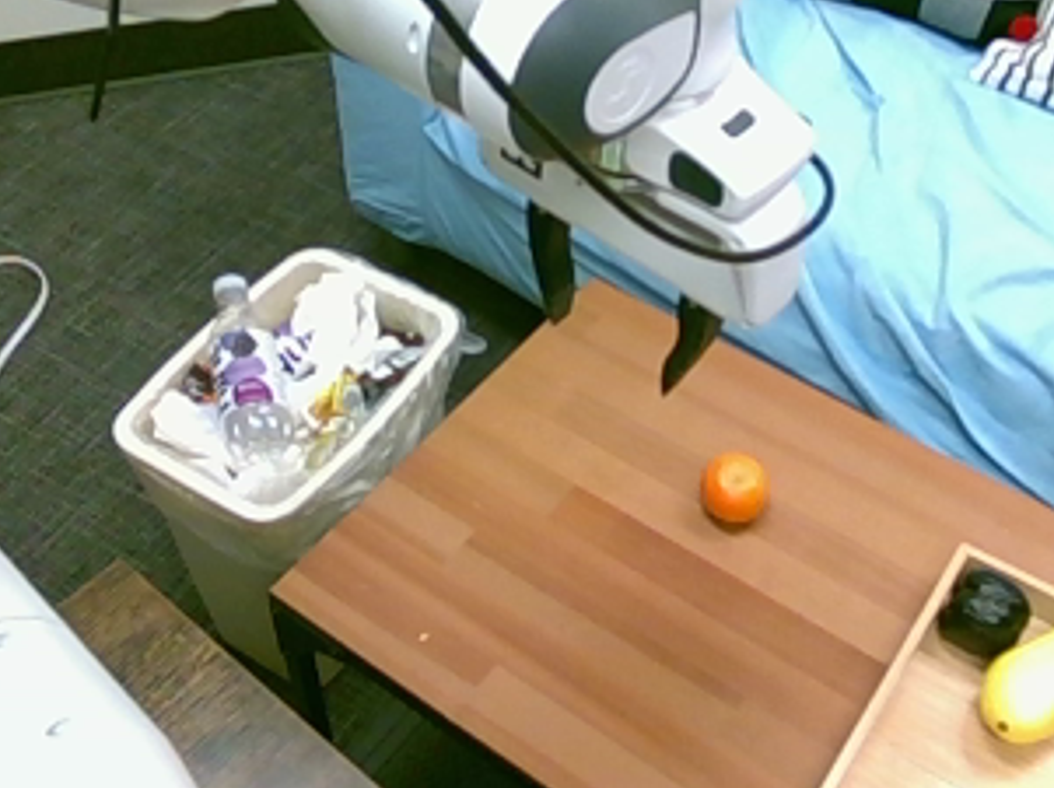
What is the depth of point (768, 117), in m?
0.685
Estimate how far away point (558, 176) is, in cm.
77.9
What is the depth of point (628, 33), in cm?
56.7
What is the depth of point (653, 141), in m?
0.679
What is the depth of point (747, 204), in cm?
68.3
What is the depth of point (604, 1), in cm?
56.1
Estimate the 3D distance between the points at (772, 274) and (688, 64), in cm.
13.7
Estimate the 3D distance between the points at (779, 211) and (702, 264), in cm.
5.6
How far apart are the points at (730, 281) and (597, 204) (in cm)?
9.1
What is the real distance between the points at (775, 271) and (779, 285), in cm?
1.3
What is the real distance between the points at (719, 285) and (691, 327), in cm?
5.3
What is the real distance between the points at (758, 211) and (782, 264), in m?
0.041
